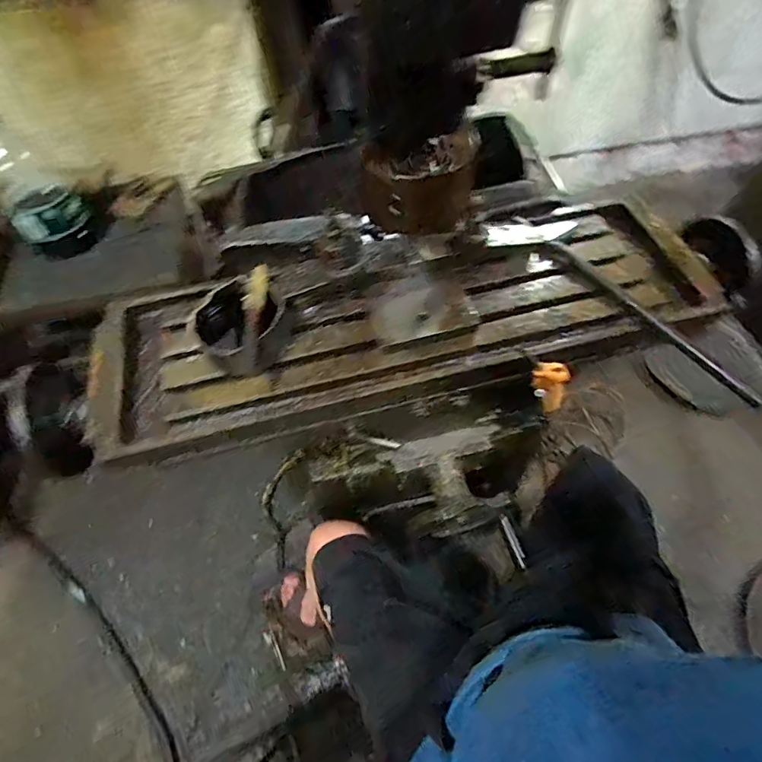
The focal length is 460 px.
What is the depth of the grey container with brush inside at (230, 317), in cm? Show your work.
Edge pixels: (203, 352), (284, 301)
Physical span ≈ 11.5 cm
Span in pixels = √((284 − 203)² + (352 − 301)²) = 96 px
Distance from the camera = focal length × physical span ÷ span in pixels = 460 × 11.5 ÷ 96 = 55.1 cm
